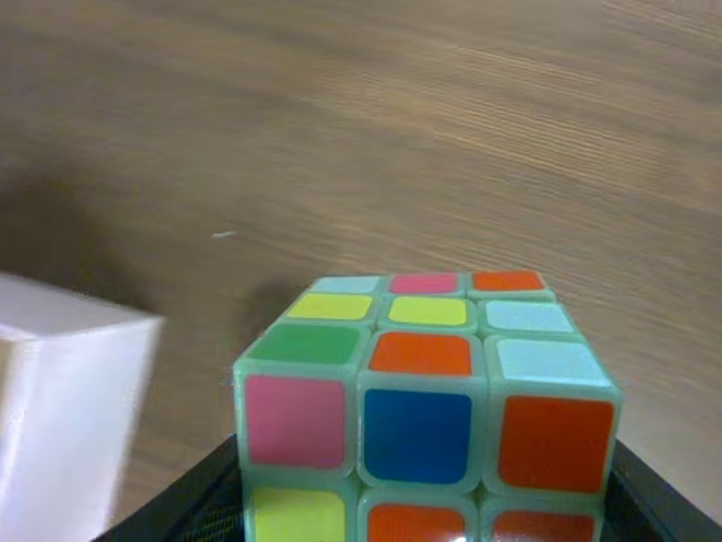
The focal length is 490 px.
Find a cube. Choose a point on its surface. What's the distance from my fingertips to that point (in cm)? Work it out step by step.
Where the fingertips would meet: pixel (403, 448), depth ≈ 9.5 cm
Cube: pixel (420, 392), depth ≈ 6.7 cm
Forward = object depth - fingertip depth = 6.7 - 9.5 = -2.8 cm
Right of the fingertips ≈ 0.2 cm
Down from the fingertips ≈ -1.8 cm
Distance = √(forward² + right² + down²) = √((-2.8)² + 0.2² + (-1.8)²) = 3.3 cm
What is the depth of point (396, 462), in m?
0.07
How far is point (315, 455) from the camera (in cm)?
7.1
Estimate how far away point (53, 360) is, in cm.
22.6
